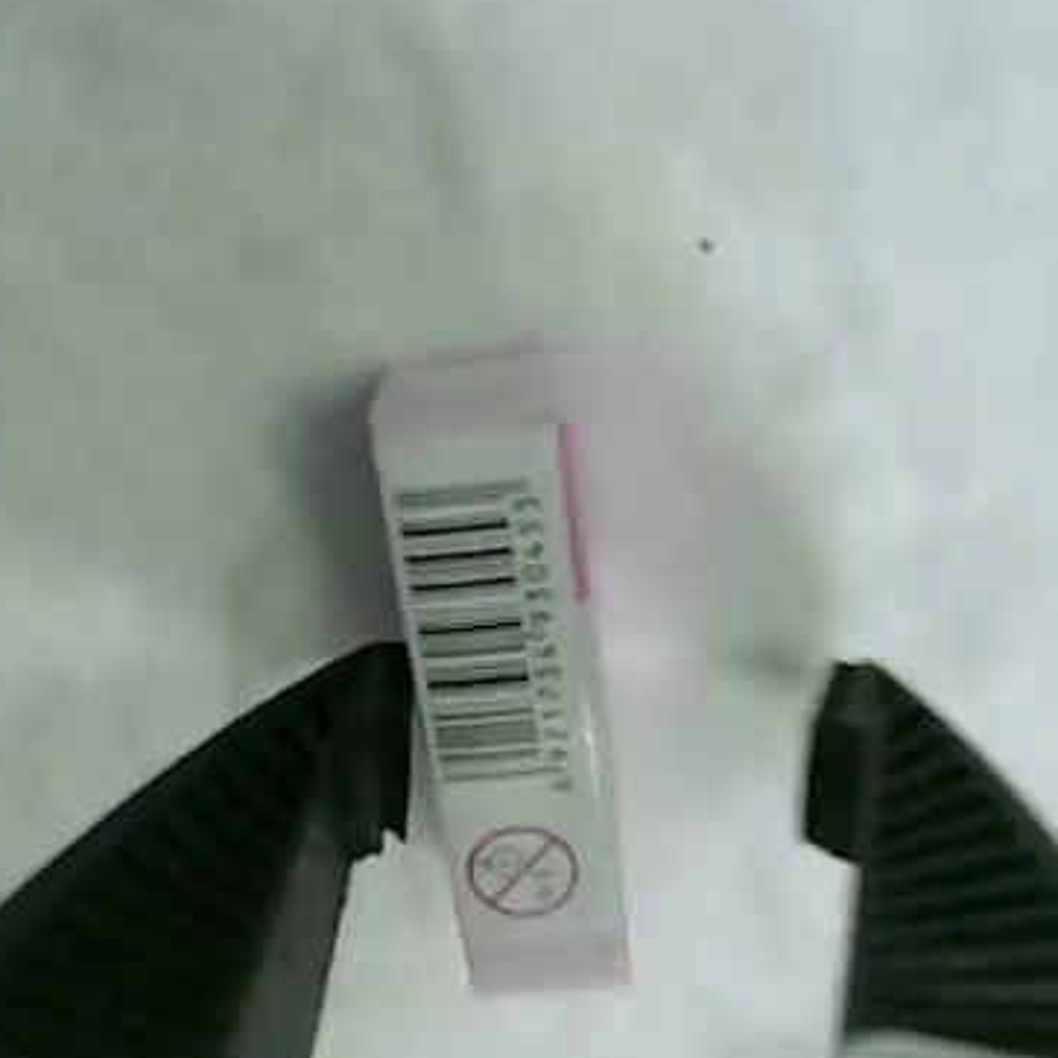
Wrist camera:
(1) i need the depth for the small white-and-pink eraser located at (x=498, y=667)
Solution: 124 mm
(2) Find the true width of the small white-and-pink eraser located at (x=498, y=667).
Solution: 17 mm
